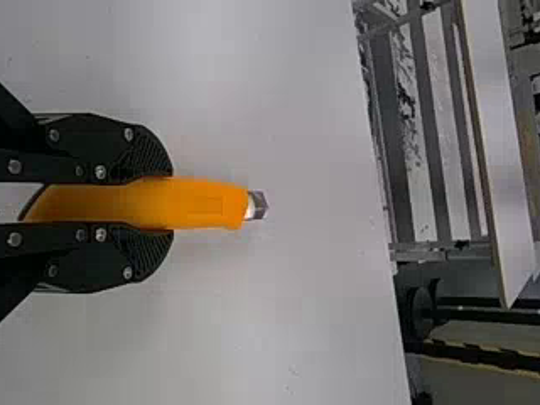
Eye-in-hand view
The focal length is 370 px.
Query: distance the surface at (483, 378) and the surface at (299, 130)
A. 225.3 cm
B. 85.3 cm
C. 138.6 cm
D. 366.4 cm
Result: A.
Query: What's the distance to the surface at (419, 115) from the camera position?
A. 388.5 cm
B. 268.8 cm
C. 186.0 cm
D. 561.5 cm
Result: B.
Query: If I drew a straight line from the surface at (252, 108) to the surface at (240, 70), how long would it be?
A. 5.7 cm
B. 3.4 cm
Result: B.
Query: distance the surface at (409, 86) and the surface at (149, 304)
A. 81.0 cm
B. 183.3 cm
C. 121.9 cm
D. 275.7 cm
Result: D.
Query: Guess how far the surface at (409, 86) is from the lens.
A. 130.1 cm
B. 260.3 cm
Result: B.
